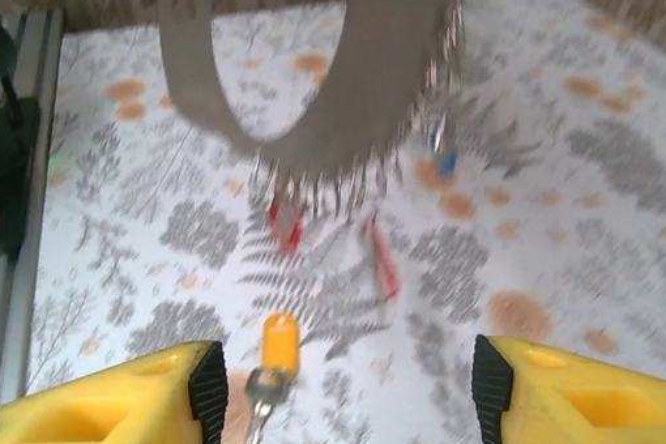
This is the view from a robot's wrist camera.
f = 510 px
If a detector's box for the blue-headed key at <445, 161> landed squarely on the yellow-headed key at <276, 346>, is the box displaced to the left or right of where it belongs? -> Left.
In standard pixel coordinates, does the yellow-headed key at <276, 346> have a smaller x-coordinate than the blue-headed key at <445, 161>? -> Yes.
